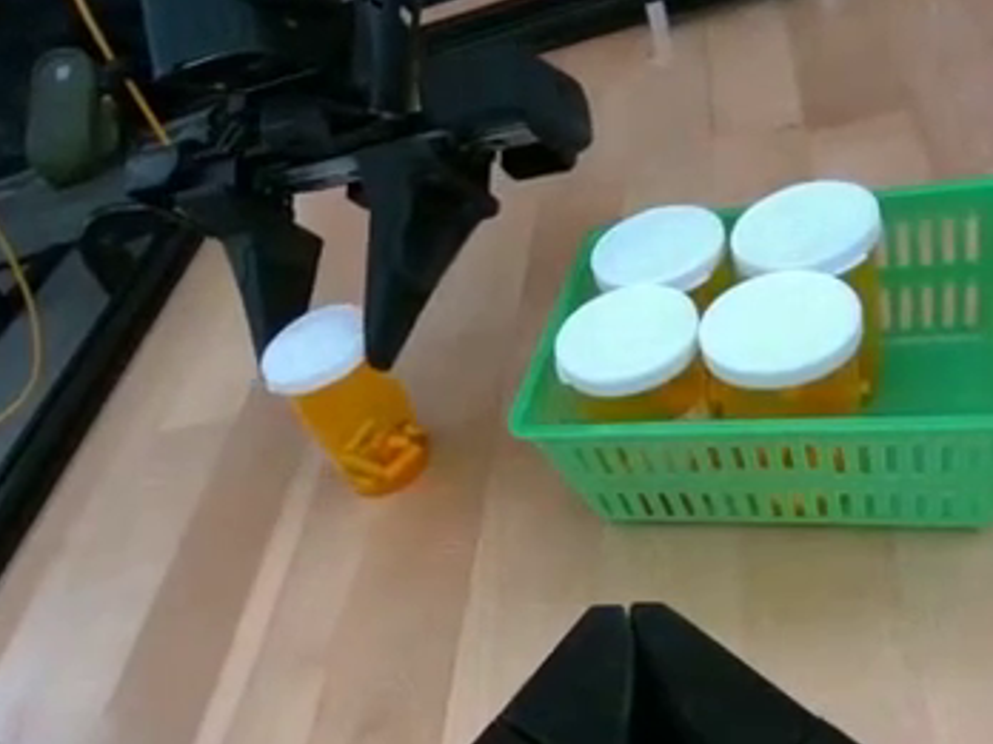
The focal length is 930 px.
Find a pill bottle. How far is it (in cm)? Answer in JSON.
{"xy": [352, 406], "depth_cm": 34.9}
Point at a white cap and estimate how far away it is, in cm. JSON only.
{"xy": [783, 323], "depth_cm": 26.2}
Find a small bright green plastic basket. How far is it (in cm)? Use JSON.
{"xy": [911, 466], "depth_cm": 25.2}
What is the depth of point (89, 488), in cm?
44.6
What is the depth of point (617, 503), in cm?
30.5
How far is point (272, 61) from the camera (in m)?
0.312
